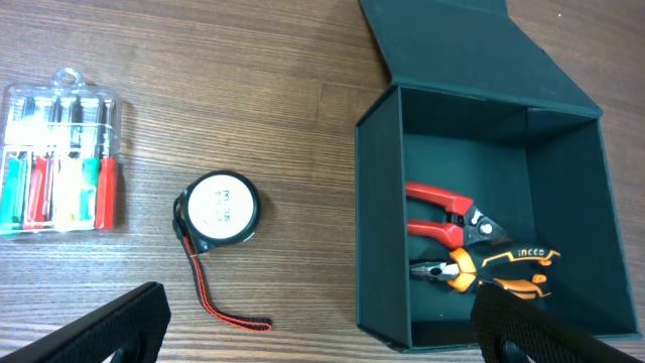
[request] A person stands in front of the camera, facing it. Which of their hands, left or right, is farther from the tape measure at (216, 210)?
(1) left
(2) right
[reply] 1
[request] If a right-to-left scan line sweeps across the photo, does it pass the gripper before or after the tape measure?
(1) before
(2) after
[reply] 1
